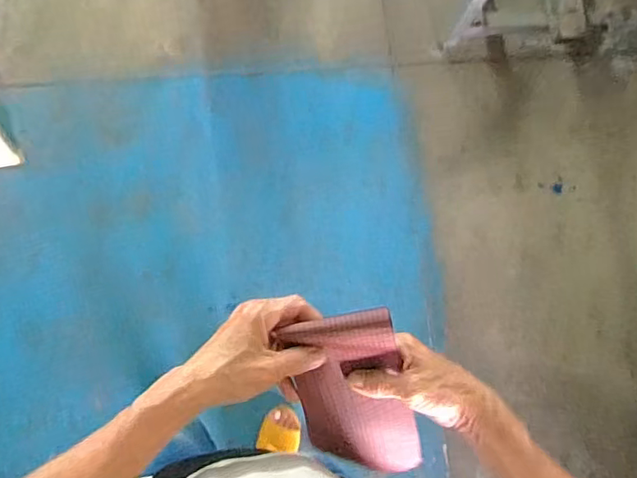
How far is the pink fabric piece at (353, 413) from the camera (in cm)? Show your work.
Edge pixels: (346, 313), (382, 473)
Real size ≈ 15.2 cm
Apparent size = √((382 − 346)² + (473 − 313)²) = 164 px
Focal length ≈ 560 px
Depth = focal length × real size ÷ apparent size = 560 × 15.2 ÷ 164 = 51.9 cm
